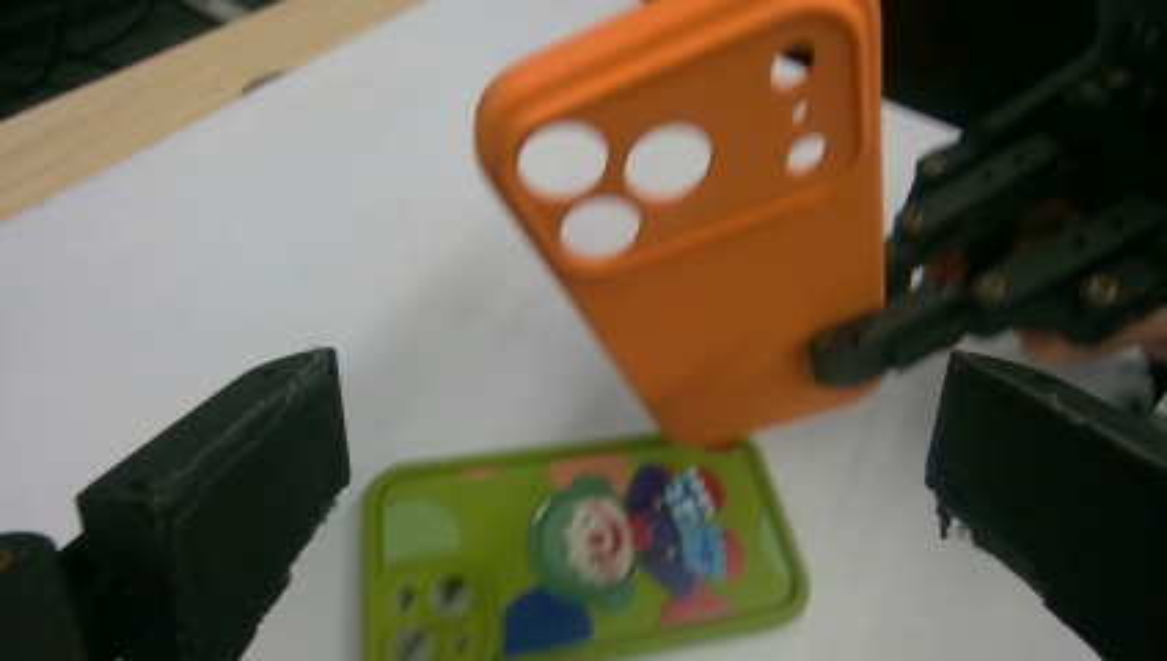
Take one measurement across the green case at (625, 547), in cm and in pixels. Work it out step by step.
Real size ≈ 14.8 cm
Edge pixels: (365, 574), (787, 531)
Apparent size = √((787 - 365)² + (574 - 531)²) = 424 px
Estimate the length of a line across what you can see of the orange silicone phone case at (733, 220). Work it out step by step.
Real size ≈ 8.0 cm
Edge pixels: (520, 224), (878, 218)
Apparent size = √((878 - 520)² + (224 - 218)²) = 358 px
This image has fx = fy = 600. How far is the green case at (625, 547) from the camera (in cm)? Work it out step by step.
Depth = focal length · real size / apparent size = 600 · 14.8 / 424 = 20.9 cm
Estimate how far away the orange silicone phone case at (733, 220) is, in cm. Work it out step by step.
Depth = focal length · real size / apparent size = 600 · 8.0 / 358 = 13.4 cm
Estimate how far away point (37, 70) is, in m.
1.318
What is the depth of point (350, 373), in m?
0.245
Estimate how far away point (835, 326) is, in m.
0.164
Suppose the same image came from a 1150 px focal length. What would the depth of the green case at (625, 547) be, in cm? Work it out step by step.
Depth = focal length · real size / apparent size = 1150 · 14.8 / 424 = 40.1 cm
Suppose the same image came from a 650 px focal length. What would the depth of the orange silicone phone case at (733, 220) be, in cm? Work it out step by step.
Depth = focal length · real size / apparent size = 650 · 8.0 / 358 = 14.5 cm
